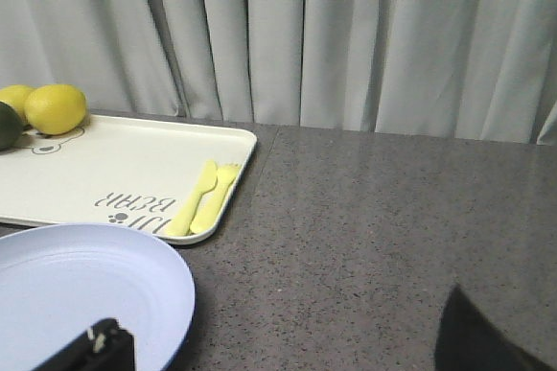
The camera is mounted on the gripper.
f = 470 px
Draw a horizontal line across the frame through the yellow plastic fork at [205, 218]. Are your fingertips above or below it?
below
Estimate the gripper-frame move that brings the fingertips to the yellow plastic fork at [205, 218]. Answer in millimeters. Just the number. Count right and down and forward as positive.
[-75, 99, 359]
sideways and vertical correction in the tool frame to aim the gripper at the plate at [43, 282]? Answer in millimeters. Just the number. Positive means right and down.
[-206, 128]
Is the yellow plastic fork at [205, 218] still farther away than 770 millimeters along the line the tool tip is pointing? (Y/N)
N
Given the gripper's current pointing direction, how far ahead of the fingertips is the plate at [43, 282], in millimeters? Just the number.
273
